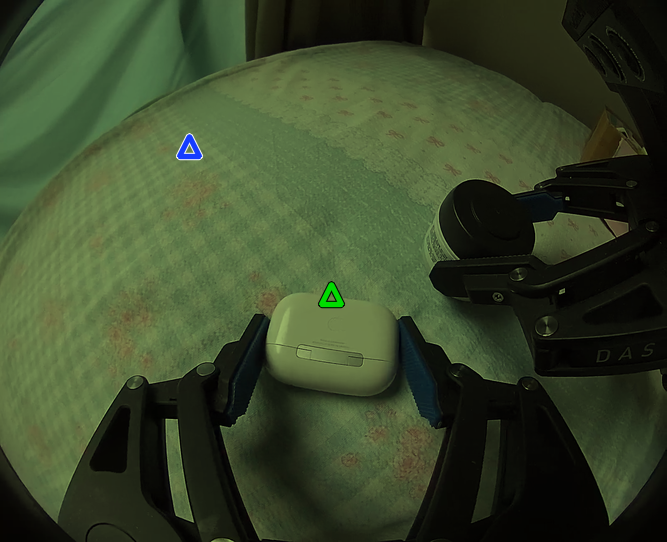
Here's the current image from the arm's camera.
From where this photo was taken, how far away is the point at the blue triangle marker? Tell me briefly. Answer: About 20.2 centimetres.
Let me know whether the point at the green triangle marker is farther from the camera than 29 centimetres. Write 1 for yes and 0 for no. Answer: 0
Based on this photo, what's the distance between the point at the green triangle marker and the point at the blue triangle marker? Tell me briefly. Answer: Close to 20.2 centimetres.
